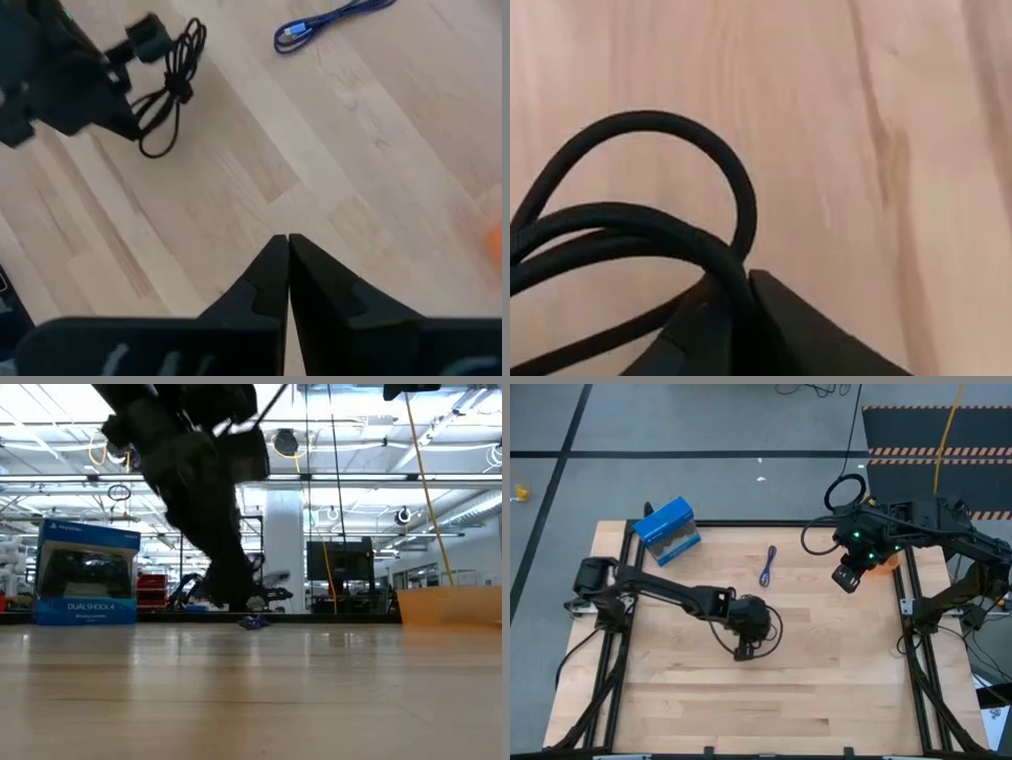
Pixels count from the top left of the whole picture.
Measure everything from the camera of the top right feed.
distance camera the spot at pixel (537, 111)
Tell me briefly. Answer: 16.2 cm from the camera.
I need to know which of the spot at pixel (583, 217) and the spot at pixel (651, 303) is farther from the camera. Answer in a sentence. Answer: The spot at pixel (651, 303) is farther.
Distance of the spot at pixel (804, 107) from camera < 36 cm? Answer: yep
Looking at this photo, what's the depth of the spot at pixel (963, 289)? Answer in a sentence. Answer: The depth is 18.1 cm.
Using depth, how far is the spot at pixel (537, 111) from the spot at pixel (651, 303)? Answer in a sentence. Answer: The distance is about 7.5 cm.
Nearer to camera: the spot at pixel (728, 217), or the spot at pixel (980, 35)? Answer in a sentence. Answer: The spot at pixel (728, 217) is the nearer one.
